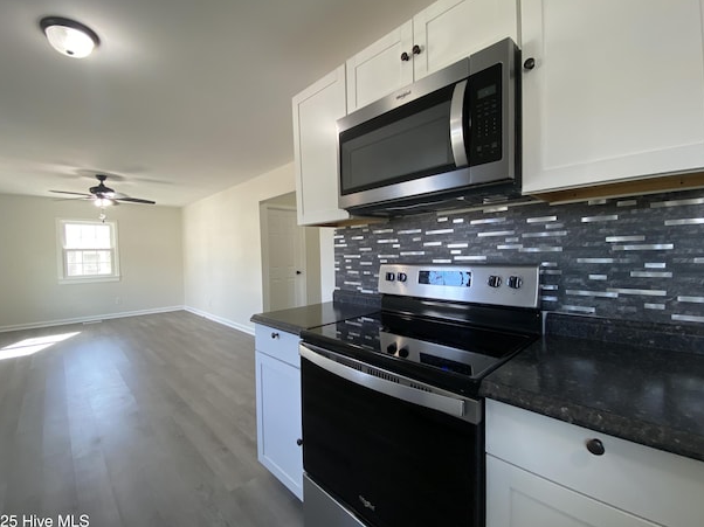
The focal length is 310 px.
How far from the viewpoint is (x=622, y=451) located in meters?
0.63

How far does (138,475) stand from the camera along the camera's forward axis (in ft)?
5.91

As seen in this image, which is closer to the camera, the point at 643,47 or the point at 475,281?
the point at 643,47

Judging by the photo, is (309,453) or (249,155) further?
(249,155)

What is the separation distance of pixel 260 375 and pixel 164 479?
2.81 ft

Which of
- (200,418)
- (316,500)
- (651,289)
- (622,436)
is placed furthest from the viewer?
(200,418)

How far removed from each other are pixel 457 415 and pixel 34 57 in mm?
2834

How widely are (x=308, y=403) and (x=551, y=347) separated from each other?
0.95 m

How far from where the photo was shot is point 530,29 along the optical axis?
991 mm

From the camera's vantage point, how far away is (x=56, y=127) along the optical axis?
273cm

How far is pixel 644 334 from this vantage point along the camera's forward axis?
1.02 meters

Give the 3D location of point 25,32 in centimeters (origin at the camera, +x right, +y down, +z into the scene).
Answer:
(-170, -120, 158)

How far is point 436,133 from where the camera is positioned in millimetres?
1137

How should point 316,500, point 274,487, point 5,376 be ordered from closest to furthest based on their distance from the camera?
point 316,500
point 274,487
point 5,376

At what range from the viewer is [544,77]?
969 mm

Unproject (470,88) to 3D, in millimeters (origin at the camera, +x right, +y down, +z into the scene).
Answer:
(387, -575, 1042)

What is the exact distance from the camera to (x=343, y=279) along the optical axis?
6.72 feet

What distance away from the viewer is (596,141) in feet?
2.94

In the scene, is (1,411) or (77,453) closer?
(77,453)

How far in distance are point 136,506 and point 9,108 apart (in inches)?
118

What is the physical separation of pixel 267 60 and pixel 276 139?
1317 millimetres

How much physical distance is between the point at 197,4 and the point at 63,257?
6.55m

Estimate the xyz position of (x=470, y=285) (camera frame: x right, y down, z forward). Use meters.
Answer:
(0.50, 0.10, 1.35)
